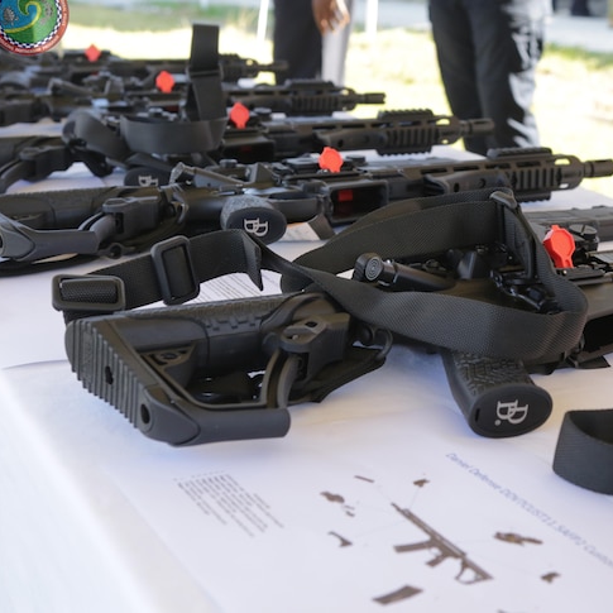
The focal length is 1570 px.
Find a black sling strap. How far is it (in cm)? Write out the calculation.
Pixel: (357, 296)
Edges: (57, 277), (584, 296)
Size in pixels = sqrt((584 - 57)^2 + (296 - 277)^2) = 527 px
Actual size ≈ 42.6 cm
Distance from the camera = focal length * actual size / size in pixels = 1570 * 42.6 / 527 = 126.9 cm
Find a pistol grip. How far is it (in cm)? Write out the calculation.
Pixel: (496, 394)
Edges: (443, 362), (544, 422)
Size in pixels = sqrt((544 - 443)^2 + (422 - 362)^2) = 117 px
Actual size ≈ 8.7 cm
Distance from the camera = focal length * actual size / size in pixels = 1570 * 8.7 / 117 = 116.7 cm
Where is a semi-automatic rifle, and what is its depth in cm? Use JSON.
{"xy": [478, 281], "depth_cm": 130.9}
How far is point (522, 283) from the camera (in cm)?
128.6
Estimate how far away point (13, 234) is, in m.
1.421
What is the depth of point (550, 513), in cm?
106.1
